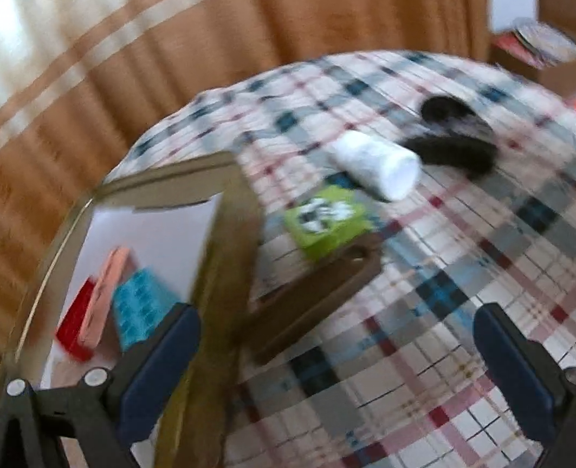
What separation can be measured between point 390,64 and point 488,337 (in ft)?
1.031

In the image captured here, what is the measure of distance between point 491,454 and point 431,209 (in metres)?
0.152

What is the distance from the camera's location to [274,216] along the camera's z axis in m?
0.246

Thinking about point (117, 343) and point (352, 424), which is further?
point (117, 343)

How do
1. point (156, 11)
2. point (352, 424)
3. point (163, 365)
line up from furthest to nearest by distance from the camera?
point (156, 11)
point (352, 424)
point (163, 365)

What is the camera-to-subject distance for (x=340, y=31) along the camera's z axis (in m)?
0.615

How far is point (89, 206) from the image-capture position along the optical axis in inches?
11.76

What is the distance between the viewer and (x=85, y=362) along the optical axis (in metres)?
0.208

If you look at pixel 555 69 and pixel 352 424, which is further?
pixel 555 69

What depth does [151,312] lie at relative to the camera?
0.544 ft

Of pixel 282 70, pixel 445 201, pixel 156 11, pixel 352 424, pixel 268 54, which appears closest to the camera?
pixel 352 424

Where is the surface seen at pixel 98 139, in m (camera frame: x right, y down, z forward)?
(-0.370, -0.171, 0.545)

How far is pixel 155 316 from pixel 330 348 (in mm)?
96

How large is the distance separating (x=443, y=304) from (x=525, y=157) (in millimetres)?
127

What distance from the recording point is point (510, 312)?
0.141 metres

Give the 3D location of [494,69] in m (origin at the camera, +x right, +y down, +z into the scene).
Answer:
(0.199, -0.162, 0.249)

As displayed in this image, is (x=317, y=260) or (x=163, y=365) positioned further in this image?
(x=317, y=260)

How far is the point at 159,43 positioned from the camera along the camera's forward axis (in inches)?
17.98

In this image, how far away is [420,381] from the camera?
144mm

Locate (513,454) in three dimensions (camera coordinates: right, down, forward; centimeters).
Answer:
(9.6, 10.5, 10.0)

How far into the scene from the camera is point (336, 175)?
0.242 metres

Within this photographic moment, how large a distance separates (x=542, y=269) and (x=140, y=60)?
0.603 metres

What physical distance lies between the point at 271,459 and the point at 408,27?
83.8 centimetres
